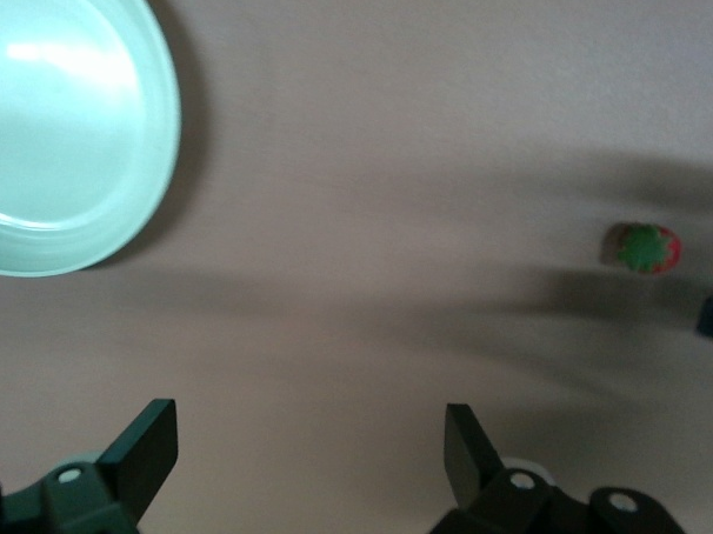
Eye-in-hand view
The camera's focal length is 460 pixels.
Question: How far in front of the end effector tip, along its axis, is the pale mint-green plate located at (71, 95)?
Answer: About 0.11 metres, forward only.

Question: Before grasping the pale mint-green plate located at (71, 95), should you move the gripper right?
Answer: no

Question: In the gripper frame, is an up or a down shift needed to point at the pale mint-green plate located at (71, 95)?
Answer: Go up.

